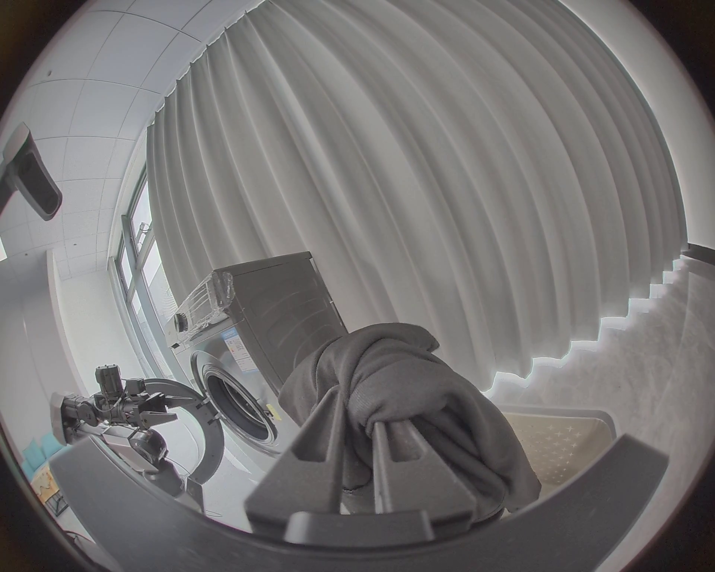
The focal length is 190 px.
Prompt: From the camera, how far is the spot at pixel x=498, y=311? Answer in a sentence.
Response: From where the picture was taken, the spot at pixel x=498, y=311 is about 616 millimeters away.

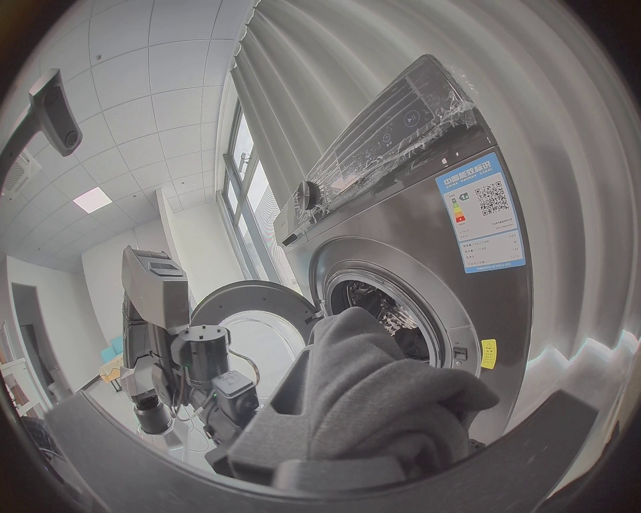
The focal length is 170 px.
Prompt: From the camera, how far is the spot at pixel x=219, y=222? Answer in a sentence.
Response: From where the picture was taken, the spot at pixel x=219, y=222 is about 3574 millimeters away.

